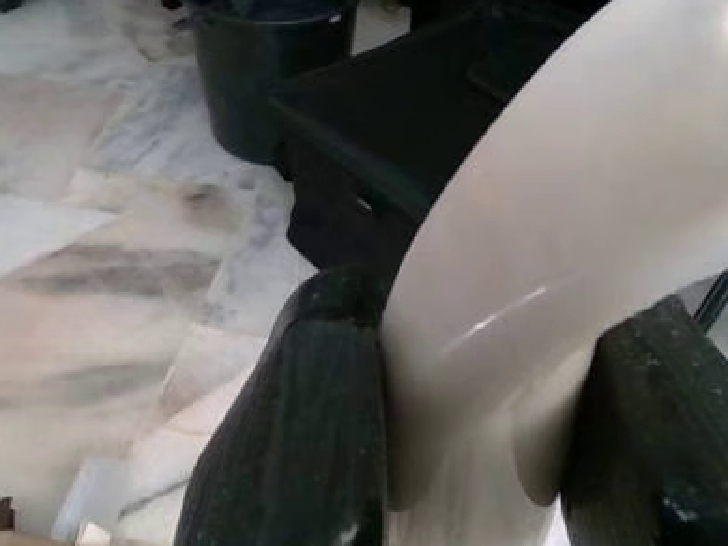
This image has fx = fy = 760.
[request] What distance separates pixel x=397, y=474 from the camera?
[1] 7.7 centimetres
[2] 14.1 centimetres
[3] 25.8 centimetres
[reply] [1] 7.7 centimetres
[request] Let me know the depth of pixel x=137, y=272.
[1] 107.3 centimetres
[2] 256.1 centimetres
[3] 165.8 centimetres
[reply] [1] 107.3 centimetres
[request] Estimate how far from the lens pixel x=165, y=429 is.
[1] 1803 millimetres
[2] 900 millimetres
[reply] [2] 900 millimetres
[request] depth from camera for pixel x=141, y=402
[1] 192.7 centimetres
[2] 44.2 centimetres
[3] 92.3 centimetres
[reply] [3] 92.3 centimetres
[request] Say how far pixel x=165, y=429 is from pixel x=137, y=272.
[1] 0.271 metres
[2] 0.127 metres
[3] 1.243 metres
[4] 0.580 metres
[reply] [1] 0.271 metres
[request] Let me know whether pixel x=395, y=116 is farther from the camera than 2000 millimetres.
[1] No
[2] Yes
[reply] [1] No
